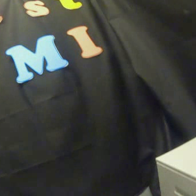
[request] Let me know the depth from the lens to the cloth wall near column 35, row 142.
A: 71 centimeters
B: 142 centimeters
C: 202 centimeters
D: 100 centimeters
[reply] D: 100 centimeters
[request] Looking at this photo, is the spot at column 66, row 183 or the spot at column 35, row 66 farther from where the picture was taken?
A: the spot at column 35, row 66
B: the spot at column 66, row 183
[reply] A: the spot at column 35, row 66
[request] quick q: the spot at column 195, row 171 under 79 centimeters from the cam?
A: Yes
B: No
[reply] A: Yes
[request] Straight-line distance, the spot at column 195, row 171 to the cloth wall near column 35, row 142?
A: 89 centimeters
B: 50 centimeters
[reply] A: 89 centimeters
